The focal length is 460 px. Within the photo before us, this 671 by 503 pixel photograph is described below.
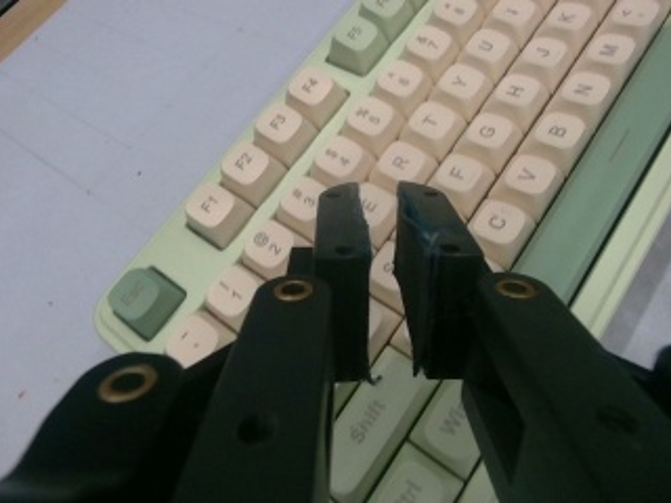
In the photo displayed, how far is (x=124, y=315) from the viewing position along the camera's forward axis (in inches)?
5.72

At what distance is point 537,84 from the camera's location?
0.15m

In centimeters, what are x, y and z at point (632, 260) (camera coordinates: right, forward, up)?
(8.6, 12.8, -0.3)

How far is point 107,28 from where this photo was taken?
29.3 cm

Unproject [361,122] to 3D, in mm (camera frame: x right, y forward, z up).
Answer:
(9, 157, 44)

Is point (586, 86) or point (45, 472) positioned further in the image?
point (586, 86)

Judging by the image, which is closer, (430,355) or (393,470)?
(430,355)

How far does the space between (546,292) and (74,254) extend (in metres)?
0.21

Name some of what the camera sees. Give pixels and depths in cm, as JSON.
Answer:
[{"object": "long green space bar", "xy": [634, 135], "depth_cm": 13.4}, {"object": "green escape key", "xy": [145, 302], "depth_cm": 14.6}]

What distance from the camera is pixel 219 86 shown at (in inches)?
9.43

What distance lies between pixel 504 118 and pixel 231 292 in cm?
10.4

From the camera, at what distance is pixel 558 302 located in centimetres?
7.2

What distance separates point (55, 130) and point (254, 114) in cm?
12.4

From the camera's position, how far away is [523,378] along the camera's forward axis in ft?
0.20

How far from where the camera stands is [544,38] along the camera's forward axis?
15.7cm

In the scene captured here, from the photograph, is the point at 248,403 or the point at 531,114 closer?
the point at 248,403

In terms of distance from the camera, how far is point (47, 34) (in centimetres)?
30.8

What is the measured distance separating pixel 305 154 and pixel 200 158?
0.08m
